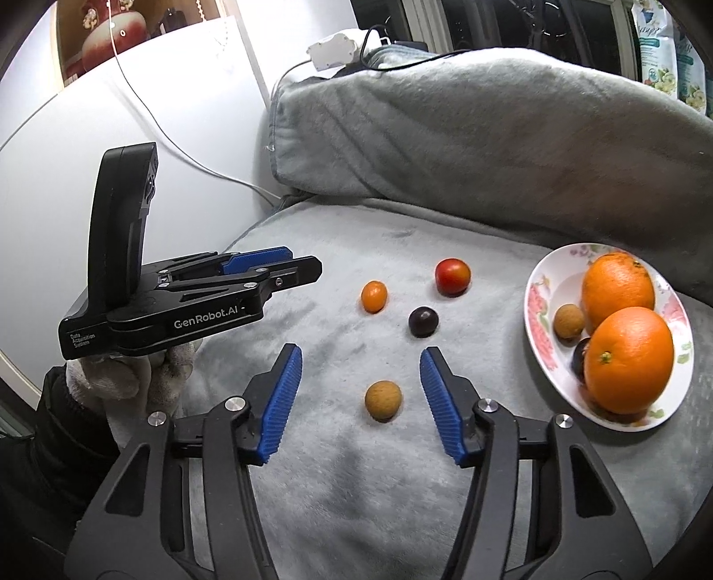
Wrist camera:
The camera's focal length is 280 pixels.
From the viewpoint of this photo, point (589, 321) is 16.2 centimetres away.
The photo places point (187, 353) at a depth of 15.3 centimetres.
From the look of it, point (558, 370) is 13.8 centimetres from the camera.
